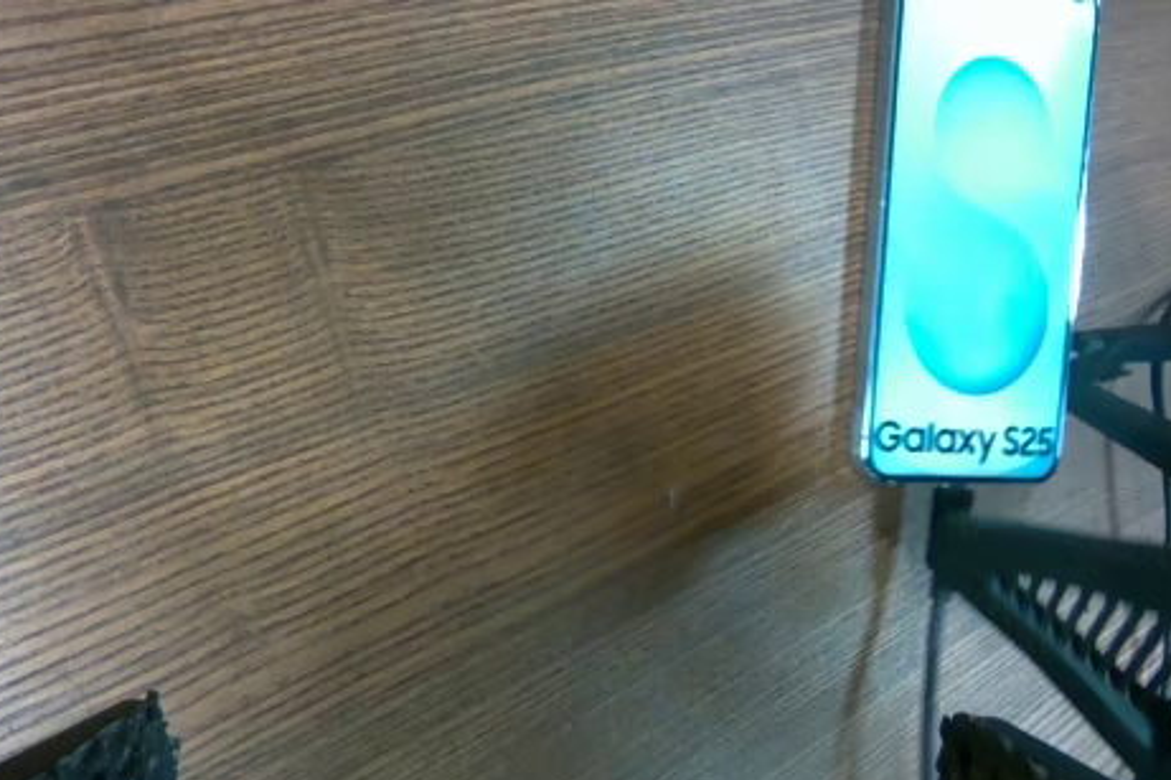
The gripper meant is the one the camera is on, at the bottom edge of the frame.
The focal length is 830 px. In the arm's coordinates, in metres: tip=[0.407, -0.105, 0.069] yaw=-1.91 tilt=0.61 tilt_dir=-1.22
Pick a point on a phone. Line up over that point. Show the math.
Phone: pixel (991, 59)
Spot straight below the gripper: (375, 597)
Error right in the image ≈ 0.173 m
Error up in the image ≈ 0.136 m
Image right, in the arm's axes = (cos(yaw), sin(yaw)) = (cos(-1.91), sin(-1.91)) = (-0.333, -0.943)
Image up, in the arm's axes = (-sin(yaw), cos(yaw)) = (0.943, -0.333)
Move = error right × image right + error up × image up = 0.173 × (-0.333, -0.943) + 0.136 × (0.943, -0.333) = (0.071, -0.208) m
New position = tip + move = (0.407, -0.105) + (0.071, -0.208) = (0.478, -0.313) m
Distance to move = √(0.071² + (-0.208)²) = 0.220 m
Lined up before the move (within 0.02 m)? 0.220 ≥ 0.02, so no
